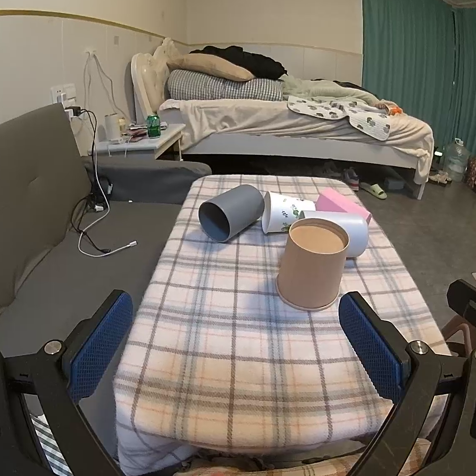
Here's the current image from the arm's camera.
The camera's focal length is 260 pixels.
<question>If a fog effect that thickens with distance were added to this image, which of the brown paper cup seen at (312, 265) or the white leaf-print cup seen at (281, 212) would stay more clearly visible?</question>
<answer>the brown paper cup</answer>
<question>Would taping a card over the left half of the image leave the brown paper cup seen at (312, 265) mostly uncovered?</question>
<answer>yes</answer>
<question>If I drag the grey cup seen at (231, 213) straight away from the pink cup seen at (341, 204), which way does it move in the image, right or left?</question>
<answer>left</answer>
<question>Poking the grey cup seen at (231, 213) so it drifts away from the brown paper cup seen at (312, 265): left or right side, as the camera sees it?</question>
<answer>right</answer>
